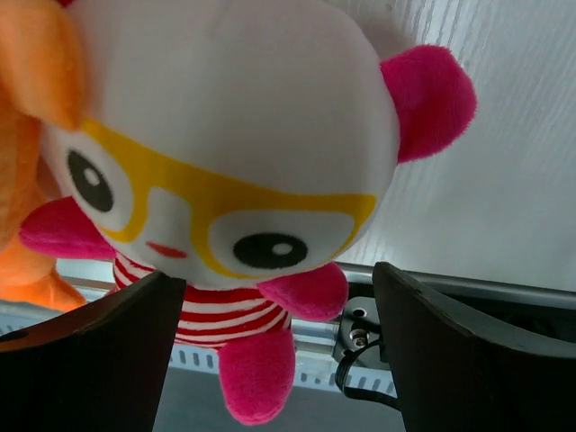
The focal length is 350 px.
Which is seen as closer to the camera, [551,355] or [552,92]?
[551,355]

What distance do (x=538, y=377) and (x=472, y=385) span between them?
20mm

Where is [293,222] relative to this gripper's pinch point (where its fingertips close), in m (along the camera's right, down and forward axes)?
(0.005, -0.019, -0.055)

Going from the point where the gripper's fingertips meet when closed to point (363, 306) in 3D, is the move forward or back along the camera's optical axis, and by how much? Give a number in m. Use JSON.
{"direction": "forward", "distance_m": 0.072}

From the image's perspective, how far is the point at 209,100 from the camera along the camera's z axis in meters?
0.080

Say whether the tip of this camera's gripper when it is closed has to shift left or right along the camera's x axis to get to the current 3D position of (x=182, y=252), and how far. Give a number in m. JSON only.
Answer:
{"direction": "left", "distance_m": 0.027}

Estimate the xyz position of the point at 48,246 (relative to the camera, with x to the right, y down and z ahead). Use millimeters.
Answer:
(-88, 10, 128)

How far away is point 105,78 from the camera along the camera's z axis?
0.272 ft

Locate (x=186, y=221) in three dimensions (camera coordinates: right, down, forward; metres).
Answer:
(-0.027, 0.001, 0.094)

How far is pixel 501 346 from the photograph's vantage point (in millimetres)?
64

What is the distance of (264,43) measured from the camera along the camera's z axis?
0.081 meters

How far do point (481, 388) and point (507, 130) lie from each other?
5.12 inches

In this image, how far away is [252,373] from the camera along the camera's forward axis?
0.518ft

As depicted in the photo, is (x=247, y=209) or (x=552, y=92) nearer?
(x=247, y=209)

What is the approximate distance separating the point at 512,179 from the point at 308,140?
0.134 m

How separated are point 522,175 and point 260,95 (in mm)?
148

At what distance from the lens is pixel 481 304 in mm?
209

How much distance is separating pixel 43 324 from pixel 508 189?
193 mm

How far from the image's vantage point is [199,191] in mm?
88

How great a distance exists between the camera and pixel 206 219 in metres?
0.093

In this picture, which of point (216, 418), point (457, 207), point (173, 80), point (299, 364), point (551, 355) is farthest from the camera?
point (216, 418)

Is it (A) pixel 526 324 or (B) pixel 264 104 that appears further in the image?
(A) pixel 526 324

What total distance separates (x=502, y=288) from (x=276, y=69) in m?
0.198

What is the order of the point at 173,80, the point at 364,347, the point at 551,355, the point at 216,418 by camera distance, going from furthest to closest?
1. the point at 216,418
2. the point at 364,347
3. the point at 173,80
4. the point at 551,355

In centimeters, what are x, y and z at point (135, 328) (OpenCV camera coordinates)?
(-4.2, 3.0, 9.6)

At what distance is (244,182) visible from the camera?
0.284 feet

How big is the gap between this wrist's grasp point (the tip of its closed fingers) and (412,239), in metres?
0.088
